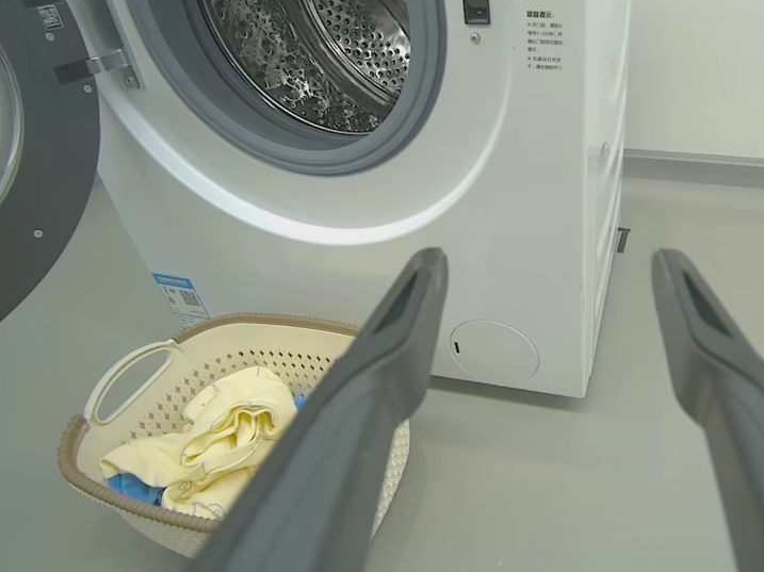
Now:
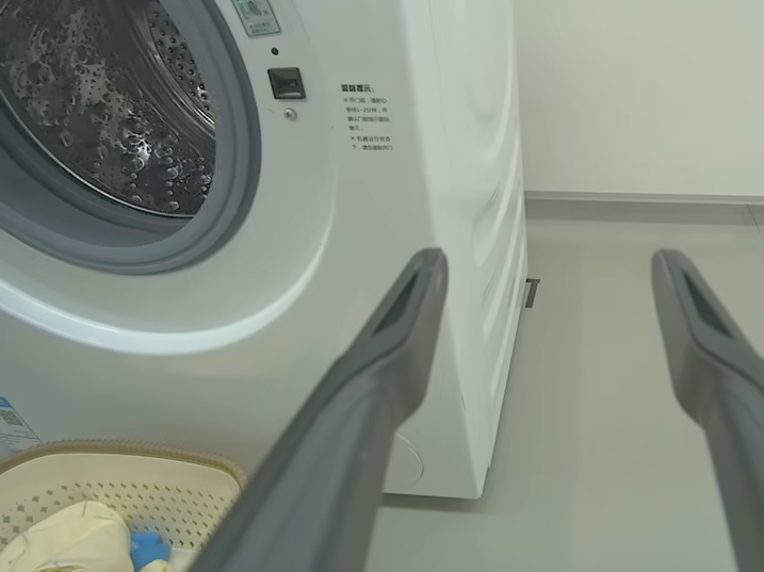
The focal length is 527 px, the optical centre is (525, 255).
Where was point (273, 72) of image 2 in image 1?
[466, 1]
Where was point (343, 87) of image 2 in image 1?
[528, 13]
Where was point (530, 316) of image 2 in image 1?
[620, 259]
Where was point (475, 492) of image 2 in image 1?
[580, 392]
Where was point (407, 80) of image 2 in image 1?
[582, 8]
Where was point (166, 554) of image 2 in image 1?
hidden
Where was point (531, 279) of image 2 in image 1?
[622, 228]
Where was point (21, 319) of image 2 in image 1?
[219, 208]
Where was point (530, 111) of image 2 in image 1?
[632, 69]
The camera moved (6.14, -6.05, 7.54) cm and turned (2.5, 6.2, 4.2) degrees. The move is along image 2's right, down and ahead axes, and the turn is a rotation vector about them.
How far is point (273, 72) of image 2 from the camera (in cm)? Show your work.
Match in image 1: (466, 1)
Lens distortion: small
With the camera's turn undone = (466, 1) rotated by (-2.5, -6.2, -4.2) degrees = (391, 31)
Shift in x = 391 - 273 = 118 px
Pixels from centre = 391 - 525 = -134 px
Depth = (focal length * move right - pixels from centre * move ahead) / shift = (527 * 6.14 - (-134) * 7.54) / 118 = (3235.78 - (-1010.36)) / 118 = 4246.14 / 118 = 36.0 cm
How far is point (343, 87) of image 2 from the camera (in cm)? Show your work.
Match in image 1: (528, 13)
Lens distortion: small
With the camera's turn undone = (528, 13) rotated by (-2.5, -6.2, -4.2) degrees = (455, 41)
Shift in x = 455 - 343 = 112 px
Pixels from centre = 455 - 525 = -70 px
Depth = (focal length * move right - pixels from centre * move ahead) / shift = (527 * 6.14 - (-70) * 7.54) / 112 = (3235.78 - (-527.8)) / 112 = 3763.58 / 112 = 33.6 cm
